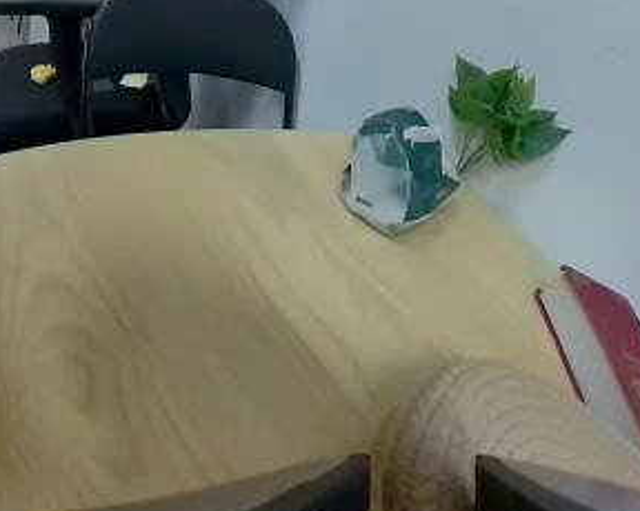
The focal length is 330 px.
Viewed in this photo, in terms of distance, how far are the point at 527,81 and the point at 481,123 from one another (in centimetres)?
10.4

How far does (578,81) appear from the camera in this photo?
1.177 ft

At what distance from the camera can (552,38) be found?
374 mm

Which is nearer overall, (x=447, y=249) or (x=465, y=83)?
(x=447, y=249)

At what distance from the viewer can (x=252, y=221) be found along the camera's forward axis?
0.883 feet

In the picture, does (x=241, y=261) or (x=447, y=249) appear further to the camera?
(x=447, y=249)

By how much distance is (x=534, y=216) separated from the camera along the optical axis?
447 millimetres

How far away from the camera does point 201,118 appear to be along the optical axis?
115.7 centimetres

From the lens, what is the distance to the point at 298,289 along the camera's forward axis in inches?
9.31

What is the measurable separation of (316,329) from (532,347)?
0.730ft

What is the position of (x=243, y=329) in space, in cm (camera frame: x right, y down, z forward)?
(-4.6, 4.3, 20.1)

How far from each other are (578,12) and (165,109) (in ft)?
3.21

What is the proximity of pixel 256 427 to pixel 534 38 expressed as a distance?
585mm

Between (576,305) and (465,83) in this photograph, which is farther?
(465,83)

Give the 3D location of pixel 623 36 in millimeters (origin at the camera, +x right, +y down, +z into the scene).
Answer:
(378, -320, 296)

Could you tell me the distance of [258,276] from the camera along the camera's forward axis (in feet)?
0.77

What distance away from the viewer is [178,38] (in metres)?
0.59

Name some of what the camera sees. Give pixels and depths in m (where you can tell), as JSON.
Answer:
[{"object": "red box", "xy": [638, 389], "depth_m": 0.209}, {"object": "hat", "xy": [454, 449]}]
